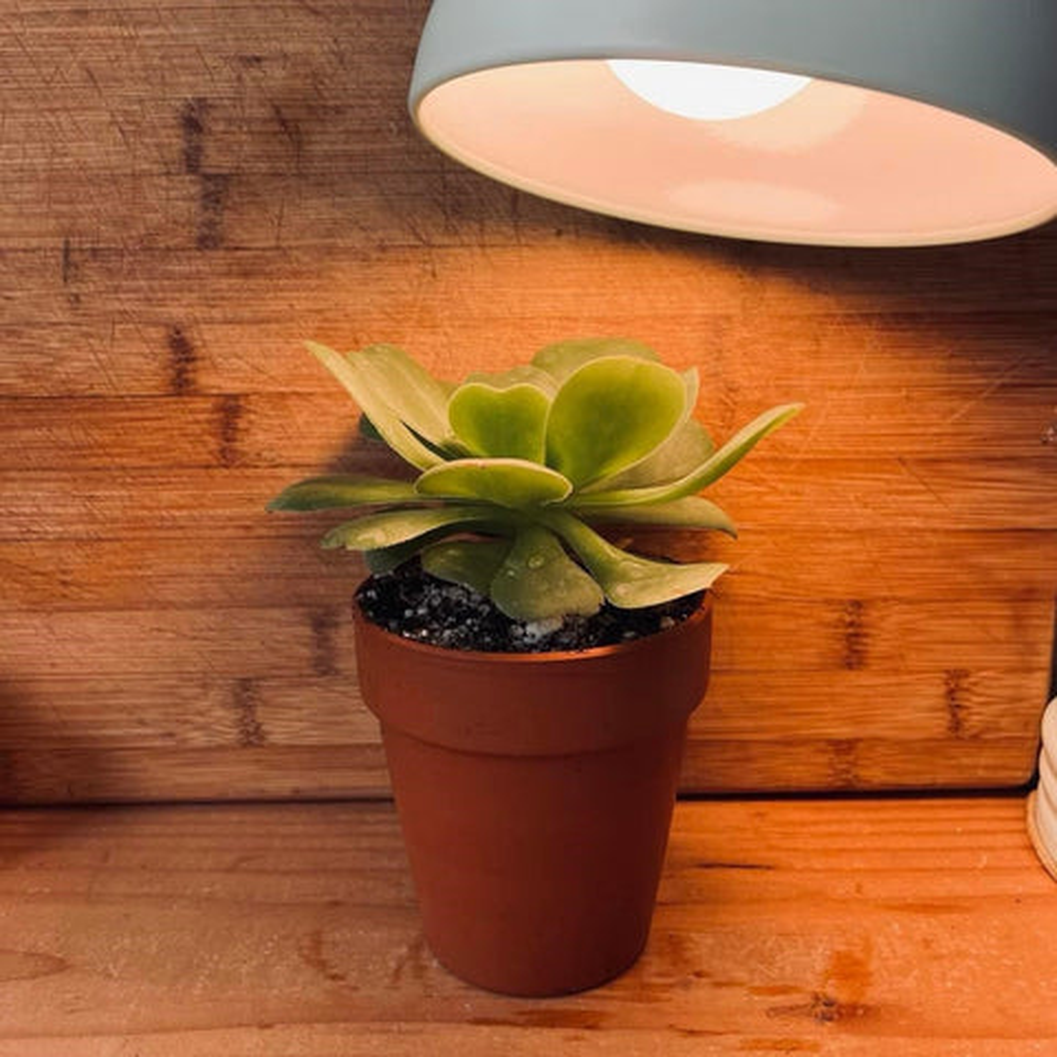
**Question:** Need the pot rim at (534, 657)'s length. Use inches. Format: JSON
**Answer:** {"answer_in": 3.5}

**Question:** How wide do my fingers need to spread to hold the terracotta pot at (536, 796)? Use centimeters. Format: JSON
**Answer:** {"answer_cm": 9.1}

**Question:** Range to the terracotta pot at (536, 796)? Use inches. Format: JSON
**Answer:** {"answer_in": 19.6}

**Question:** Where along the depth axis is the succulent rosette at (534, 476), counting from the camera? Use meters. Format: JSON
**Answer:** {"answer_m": 0.475}

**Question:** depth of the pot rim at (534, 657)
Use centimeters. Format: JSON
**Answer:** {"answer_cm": 48.3}

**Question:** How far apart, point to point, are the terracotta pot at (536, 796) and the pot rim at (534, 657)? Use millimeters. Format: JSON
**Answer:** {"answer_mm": 40}

